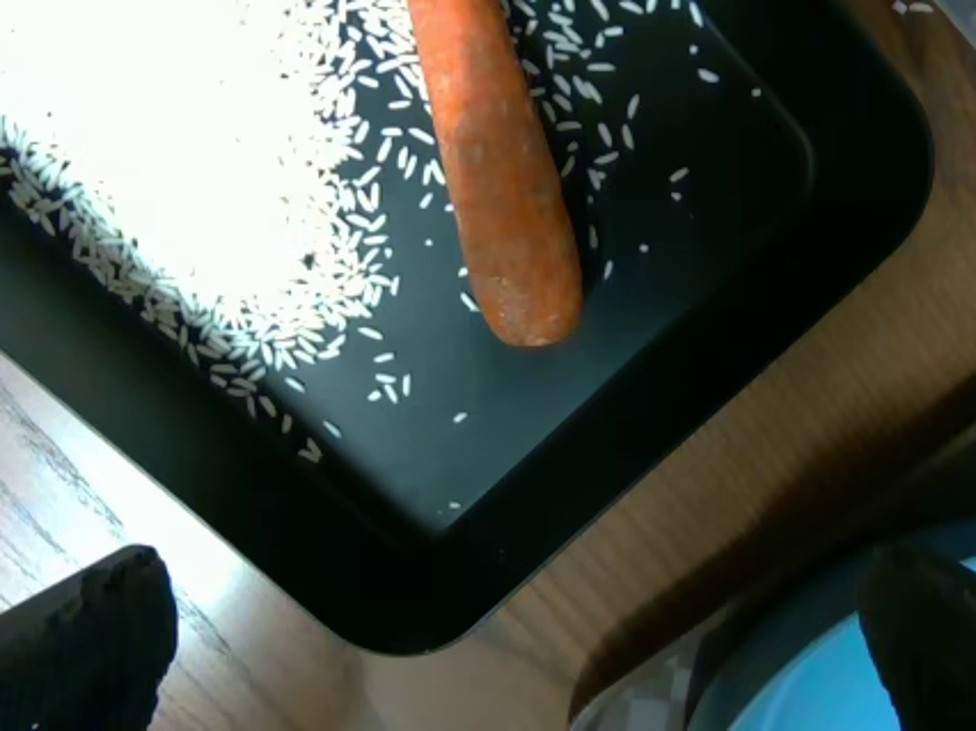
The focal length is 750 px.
Which way is the carrot stick from the hand, and how far along each of the hand's axes?
left 0.2 cm, then up 2.3 cm, then forward 10.5 cm
Check the distance from my fingertips to the black tray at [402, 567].
13.3 cm
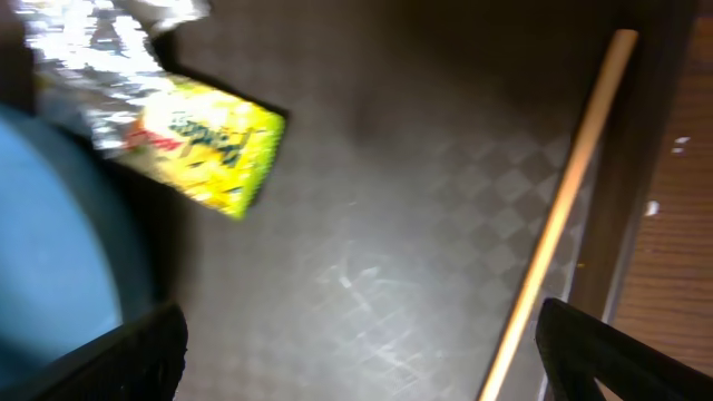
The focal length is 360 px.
Which way is the stick from the hand, and how far along each of the hand's axes?
right 10.7 cm, then up 6.8 cm, then forward 8.5 cm
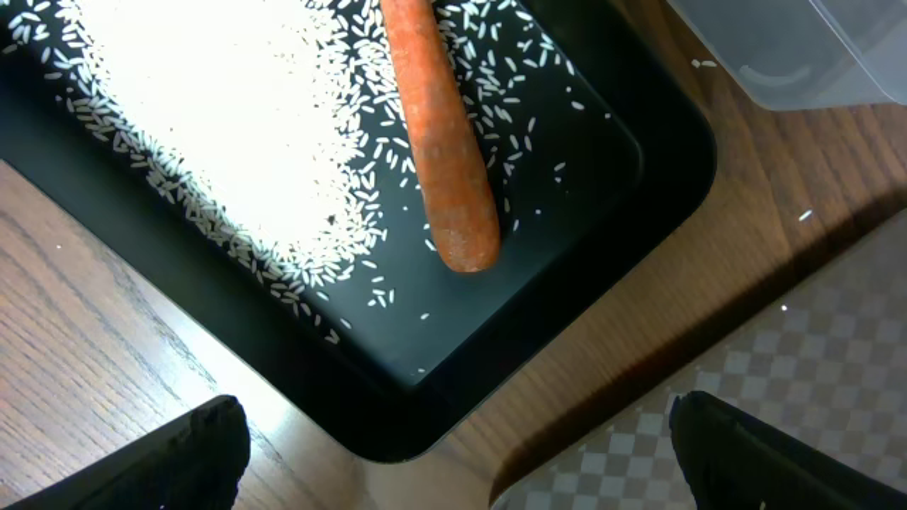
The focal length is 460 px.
Which way is the carrot stick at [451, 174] from the hand, and how far along each of the hand's axes?
left 0.2 cm, then up 2.2 cm, then forward 10.5 cm
